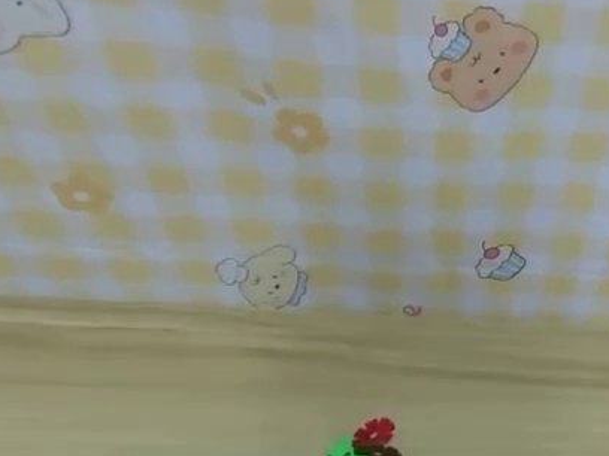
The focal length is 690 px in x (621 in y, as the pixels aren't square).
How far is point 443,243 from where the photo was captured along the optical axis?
52.7 centimetres

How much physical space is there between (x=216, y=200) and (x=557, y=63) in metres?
0.251

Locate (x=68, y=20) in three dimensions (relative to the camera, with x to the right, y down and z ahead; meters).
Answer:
(-0.118, -0.119, 0.458)

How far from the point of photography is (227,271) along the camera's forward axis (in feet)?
1.888

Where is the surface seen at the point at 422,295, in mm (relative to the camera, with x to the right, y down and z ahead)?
(91, 59, 568)

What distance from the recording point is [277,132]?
0.481 meters

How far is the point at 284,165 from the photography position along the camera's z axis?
49.9 cm

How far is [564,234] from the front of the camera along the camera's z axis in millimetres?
510

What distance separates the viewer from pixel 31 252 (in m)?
0.582

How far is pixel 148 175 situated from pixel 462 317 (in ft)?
0.838

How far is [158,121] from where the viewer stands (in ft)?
1.621

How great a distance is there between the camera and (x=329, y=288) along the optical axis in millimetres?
576

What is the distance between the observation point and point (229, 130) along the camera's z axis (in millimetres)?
489

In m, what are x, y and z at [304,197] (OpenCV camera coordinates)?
(0.001, -0.022, 0.515)
